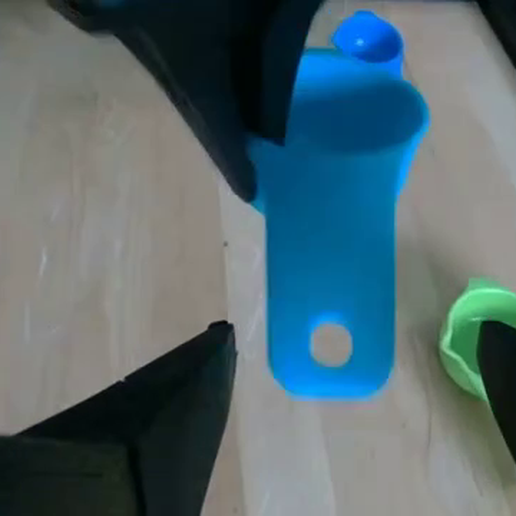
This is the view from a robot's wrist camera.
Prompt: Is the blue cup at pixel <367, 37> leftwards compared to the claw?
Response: No

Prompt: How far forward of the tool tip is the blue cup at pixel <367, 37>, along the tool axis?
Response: Around 36.9 centimetres forward.

